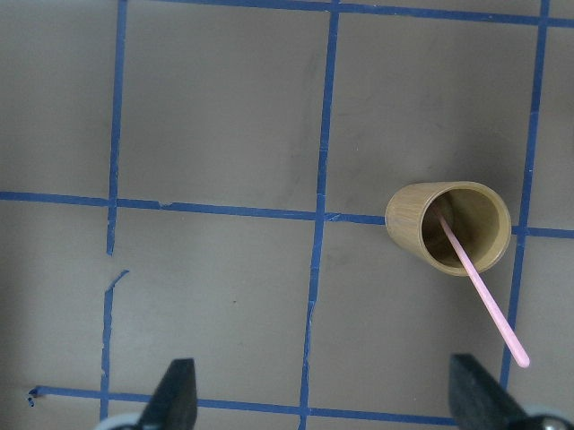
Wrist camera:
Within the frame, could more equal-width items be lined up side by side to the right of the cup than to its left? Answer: No
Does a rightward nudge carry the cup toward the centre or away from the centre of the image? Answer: Away from the centre
